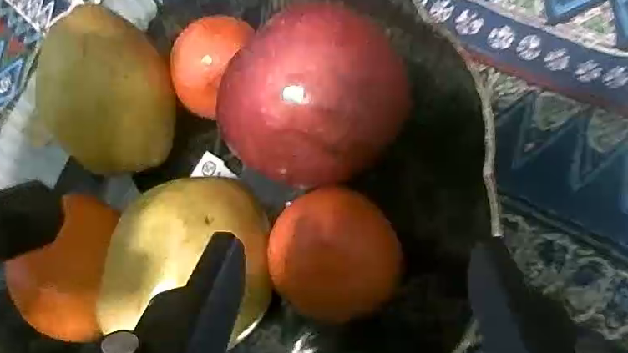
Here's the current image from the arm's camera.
Query: Which way should the yellow fruit near 105,86 slide to reach the nearer side edge of the photo, left or right?
Result: left
Query: After rotating the image 180 degrees, does the red apple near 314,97 appear to the left of the yellow fruit near 105,86?
Result: yes
